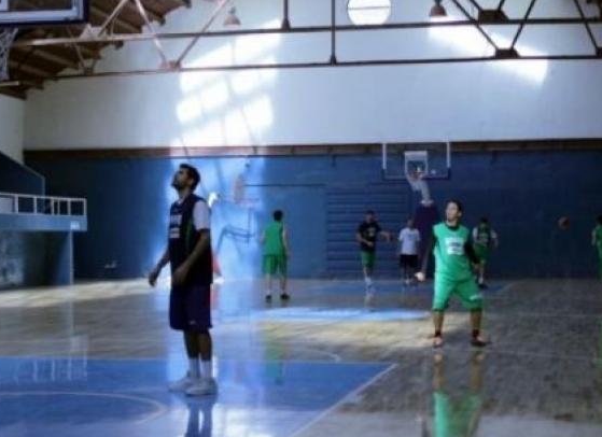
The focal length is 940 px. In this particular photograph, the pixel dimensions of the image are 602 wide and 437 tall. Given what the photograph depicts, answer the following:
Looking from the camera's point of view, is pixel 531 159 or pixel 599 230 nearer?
pixel 599 230

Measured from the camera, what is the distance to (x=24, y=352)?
11647mm

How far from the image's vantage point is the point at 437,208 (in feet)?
98.2

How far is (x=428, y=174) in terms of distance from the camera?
98.5 feet

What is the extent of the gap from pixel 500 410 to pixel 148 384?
336 cm

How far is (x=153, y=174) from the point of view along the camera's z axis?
31.9 m

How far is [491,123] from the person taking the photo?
29.8 meters

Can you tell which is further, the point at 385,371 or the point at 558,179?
the point at 558,179

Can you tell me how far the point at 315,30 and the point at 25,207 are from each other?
43.1 feet

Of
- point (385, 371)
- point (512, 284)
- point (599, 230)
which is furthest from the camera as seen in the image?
point (512, 284)

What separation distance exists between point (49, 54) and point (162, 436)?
25683 millimetres

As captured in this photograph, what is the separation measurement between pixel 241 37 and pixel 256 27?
27.9 inches

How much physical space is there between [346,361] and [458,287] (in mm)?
1653

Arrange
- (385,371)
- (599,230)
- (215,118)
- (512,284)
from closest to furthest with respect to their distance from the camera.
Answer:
(385,371), (599,230), (512,284), (215,118)

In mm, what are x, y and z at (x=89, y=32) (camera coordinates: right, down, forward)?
(-5527, -4865, 24513)

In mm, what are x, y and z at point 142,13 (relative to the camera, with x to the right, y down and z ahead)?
(-4312, -5588, 25502)

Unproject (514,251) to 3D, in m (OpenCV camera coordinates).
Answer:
(6.76, 1.04, 29.79)

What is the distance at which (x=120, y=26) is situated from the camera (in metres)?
30.9

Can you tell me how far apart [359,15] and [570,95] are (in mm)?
7147

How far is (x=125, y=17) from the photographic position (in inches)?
1208

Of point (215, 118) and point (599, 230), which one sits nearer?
point (599, 230)

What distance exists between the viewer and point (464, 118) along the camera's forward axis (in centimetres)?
2988

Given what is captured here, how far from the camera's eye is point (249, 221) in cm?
3116
